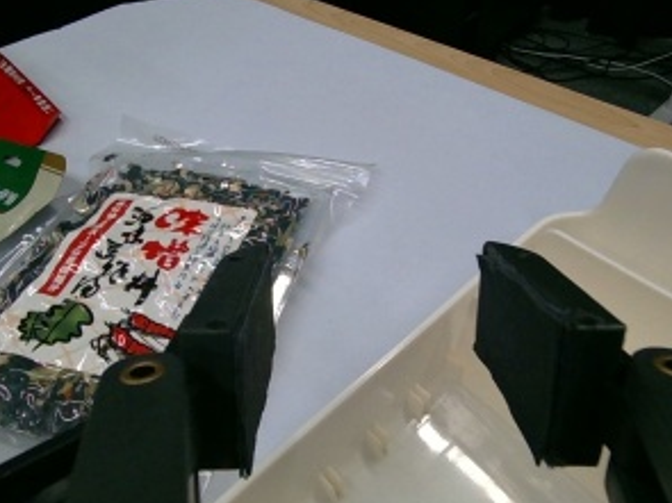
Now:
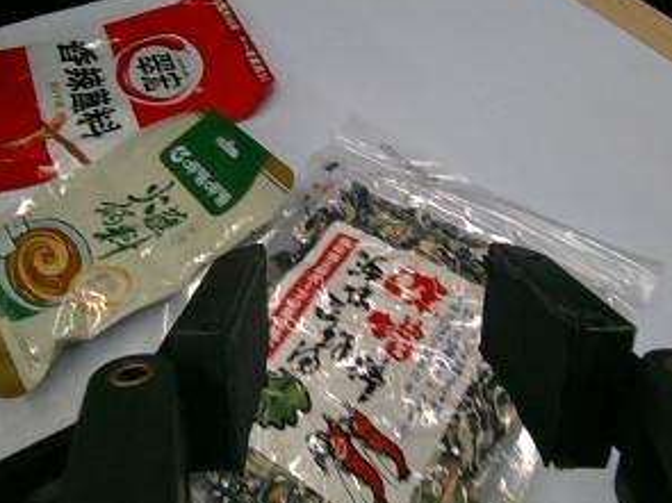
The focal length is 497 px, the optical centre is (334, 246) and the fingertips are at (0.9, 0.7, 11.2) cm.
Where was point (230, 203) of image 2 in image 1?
[17, 200]
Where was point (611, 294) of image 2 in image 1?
[337, 190]
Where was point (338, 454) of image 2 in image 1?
[118, 345]
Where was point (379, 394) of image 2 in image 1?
[152, 296]
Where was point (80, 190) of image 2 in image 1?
out of view
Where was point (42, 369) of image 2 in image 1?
out of view
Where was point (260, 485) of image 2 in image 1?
[50, 387]
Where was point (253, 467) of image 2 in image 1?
[42, 375]
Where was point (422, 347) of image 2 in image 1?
[187, 256]
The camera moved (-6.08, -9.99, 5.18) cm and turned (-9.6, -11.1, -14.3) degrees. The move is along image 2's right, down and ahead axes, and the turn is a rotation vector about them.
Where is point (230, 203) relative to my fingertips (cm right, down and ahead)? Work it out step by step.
In image 1: (17, 200)
Lens distortion: small
Without the rotation = (17, 200) rotated by (9.6, 11.1, 14.3) degrees = (158, 61)
Disparity in y = 61 - 203 = -142 px
Pixels from centre = 61 - 246 = -185 px
Depth = (focal length * move down - pixels from centre * move ahead) / disparity = (497 * (-9.99) - (-185) * 5.18) / (-142) = (-4965.03 - (-958.3)) / (-142) = -4006.73 / (-142) = 28.2 cm
Right of the camera = (x - centre x) * depth / focal length = (230 - 334) * 28.2 / 497 = -5.9 cm
Down from the camera = (y - centre y) * depth / focal length = (203 - 246) * 28.2 / 497 = -2.4 cm
Offset = (right, down, depth) - fingertips = (-5.9, -2.4, 28.2) - (0.9, 0.7, 11.2) = (-6.8, -3.1, 17.0) cm
If I closed now, would that point be between the fingertips? no
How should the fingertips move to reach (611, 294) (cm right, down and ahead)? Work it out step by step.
In image 1: (337, 190)
Lens distortion: small
Without the rotation = (337, 190) rotated by (9.6, 11.1, 14.3) degrees = (461, 117)
Disparity in y = 117 - 294 = -177 px
Pixels from centre = 117 - 246 = -129 px
Depth = (focal length * move down - pixels from centre * move ahead) / disparity = (497 * (-9.99) - (-129) * 5.18) / (-177) = (-4965.03 - (-668.22)) / (-177) = -4296.81 / (-177) = 24.3 cm
Right of the camera: about 13.7 cm
Down from the camera: about 2.4 cm
Offset = (right, down, depth) - fingertips = (13.7, 2.4, 24.3) - (0.9, 0.7, 11.2) = (12.8, 1.7, 13.1) cm
If I closed now, would that point be between the fingertips? no
